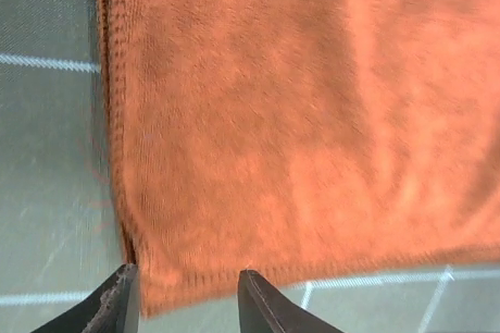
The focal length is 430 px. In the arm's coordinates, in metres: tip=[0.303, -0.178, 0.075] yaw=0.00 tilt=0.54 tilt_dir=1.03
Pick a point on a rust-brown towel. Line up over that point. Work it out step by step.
Rust-brown towel: at (319, 121)
Where the gripper would land: (152, 218)
Error right in the picture ≈ 0.082 m
Error up in the picture ≈ 0.041 m
Picture right, in the arm's axes = (cos(yaw), sin(yaw)) = (cos(0.00), sin(0.00)) = (1.000, 0.000)
Picture up, in the arm's axes = (-sin(yaw), cos(yaw)) = (0.000, 1.000)
Move = error right × picture right + error up × picture up = 0.082 × (1.000, 0.000) + 0.041 × (0.000, 1.000) = (0.082, 0.041) m
Target = tip + move = (0.303, -0.178) + (0.082, 0.041) = (0.385, -0.137) m
Distance to move = √(0.082² + 0.041²) = 0.092 m
Lined up before the move (within 0.02 m)? 0.092 ≥ 0.02, so no
